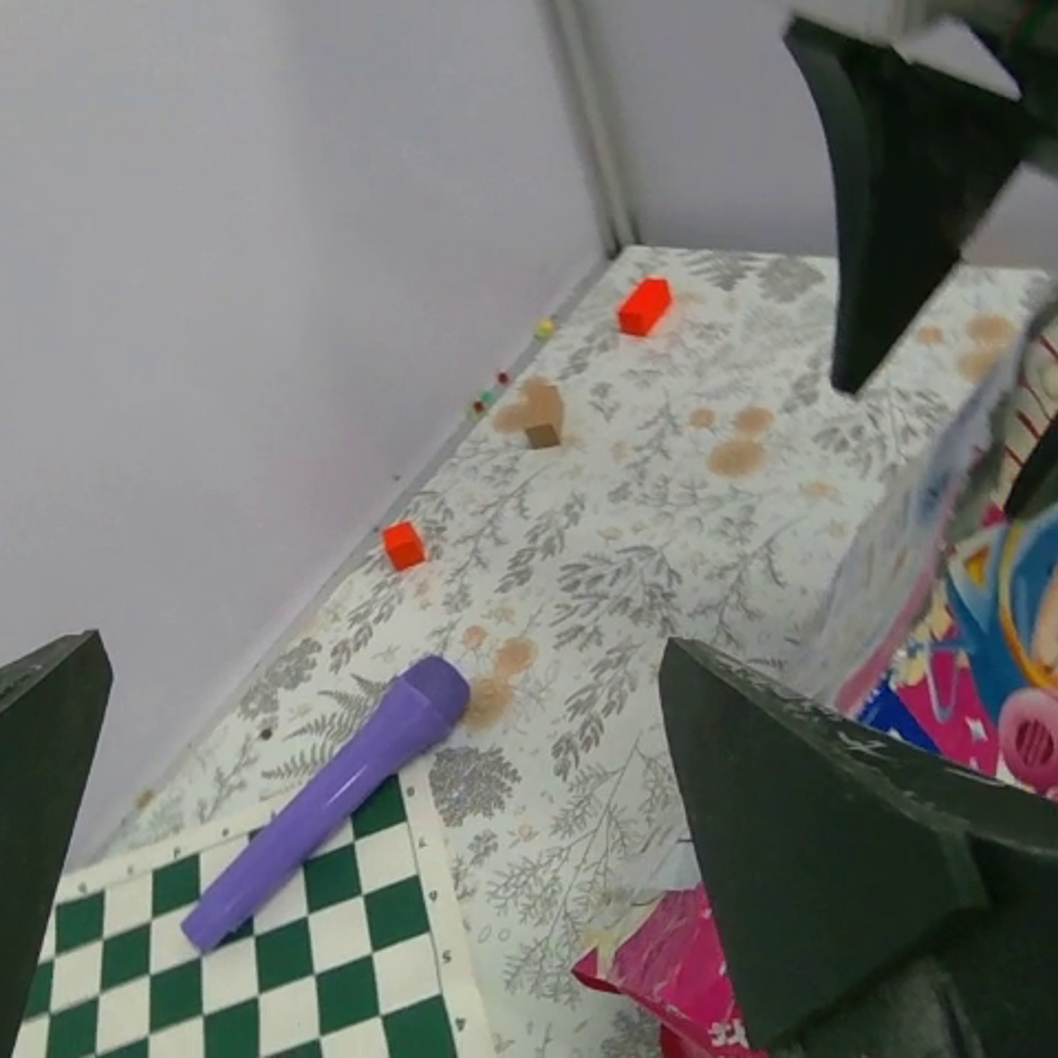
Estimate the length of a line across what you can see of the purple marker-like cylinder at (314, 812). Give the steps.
Physical span ≈ 23.3 cm
Endpoints: (189, 938), (457, 670)
Span in the image = √((457 - 189)² + (938 - 670)²) = 379 px
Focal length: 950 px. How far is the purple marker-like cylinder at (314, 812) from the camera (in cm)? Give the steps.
Depth = focal length · physical span / span in the image = 950 · 23.3 / 379 = 58.4 cm
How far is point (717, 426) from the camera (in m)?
0.726
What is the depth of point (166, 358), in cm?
63.9
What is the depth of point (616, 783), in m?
0.559
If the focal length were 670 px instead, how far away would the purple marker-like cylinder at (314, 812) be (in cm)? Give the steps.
Depth = focal length · physical span / span in the image = 670 · 23.3 / 379 = 41.2 cm
